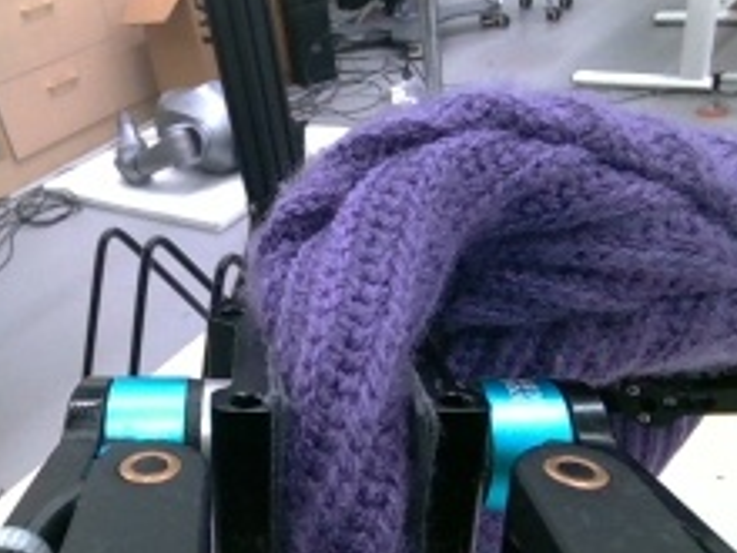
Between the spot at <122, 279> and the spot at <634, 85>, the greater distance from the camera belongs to the spot at <634, 85>.
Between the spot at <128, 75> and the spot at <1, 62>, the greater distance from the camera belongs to the spot at <128, 75>.
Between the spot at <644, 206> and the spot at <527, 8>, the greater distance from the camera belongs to the spot at <527, 8>.
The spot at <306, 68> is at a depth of 3.16 m.
